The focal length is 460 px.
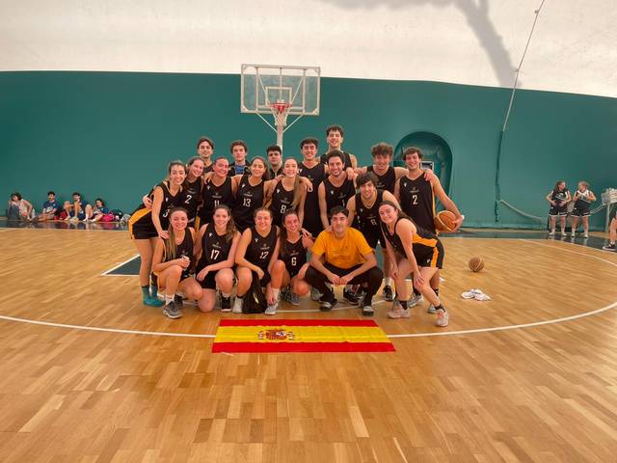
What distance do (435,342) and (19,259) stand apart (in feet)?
20.3

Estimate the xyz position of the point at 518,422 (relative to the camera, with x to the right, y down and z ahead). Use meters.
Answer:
(1.12, 1.02, 2.45)

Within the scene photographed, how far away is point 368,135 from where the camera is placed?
43.8 ft

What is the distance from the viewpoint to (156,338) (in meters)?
3.68

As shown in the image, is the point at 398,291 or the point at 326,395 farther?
the point at 398,291

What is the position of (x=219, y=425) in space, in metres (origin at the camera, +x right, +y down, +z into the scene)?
(-0.45, 0.98, 2.33)

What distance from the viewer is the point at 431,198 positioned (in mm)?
4707

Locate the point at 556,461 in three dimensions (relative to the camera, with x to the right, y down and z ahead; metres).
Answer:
(1.12, 1.04, 2.08)

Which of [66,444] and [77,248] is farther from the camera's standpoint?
[77,248]

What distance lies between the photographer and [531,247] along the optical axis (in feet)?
32.2

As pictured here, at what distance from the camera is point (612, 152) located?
45.0 ft

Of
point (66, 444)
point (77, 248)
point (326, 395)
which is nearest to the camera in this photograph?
point (66, 444)

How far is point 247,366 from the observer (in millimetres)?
3125

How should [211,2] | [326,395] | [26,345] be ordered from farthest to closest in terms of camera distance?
[211,2] > [26,345] > [326,395]

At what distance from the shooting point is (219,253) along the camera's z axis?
4418mm

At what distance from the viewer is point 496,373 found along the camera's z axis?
3.11m

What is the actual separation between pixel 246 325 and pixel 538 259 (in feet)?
20.4

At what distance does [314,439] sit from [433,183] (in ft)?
10.3

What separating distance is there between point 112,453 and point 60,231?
958cm

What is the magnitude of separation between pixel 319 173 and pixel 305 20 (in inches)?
375

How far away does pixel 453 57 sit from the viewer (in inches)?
526

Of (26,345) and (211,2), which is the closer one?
(26,345)

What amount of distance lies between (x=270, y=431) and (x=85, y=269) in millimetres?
5000
